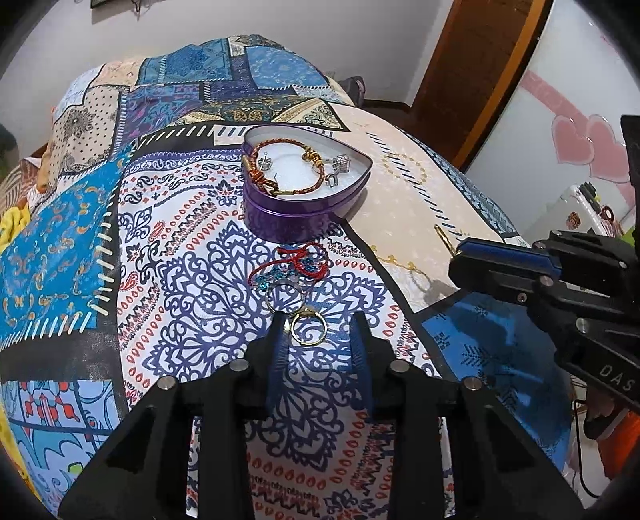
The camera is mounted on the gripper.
Q: What's the spatial distance between the surface at (342, 47) and the surface at (242, 121)?
A: 1573mm.
Q: Tell me how far into the scene the surface at (176, 352) sits, measured from the camera.
A: 101mm.
Q: camera to the surface at (258, 234) distance pls
A: 148mm.
Q: Judge whether the surface at (242, 121) lies more than 400mm away from the camera.
A: No.
Q: Say which is more distant from the camera: the surface at (342, 47) or the surface at (357, 319).
A: The surface at (342, 47).
Q: What's the distance from my viewpoint to the surface at (272, 257)?
A: 143mm.
Q: Say the depth of the surface at (141, 169).
A: 150mm.
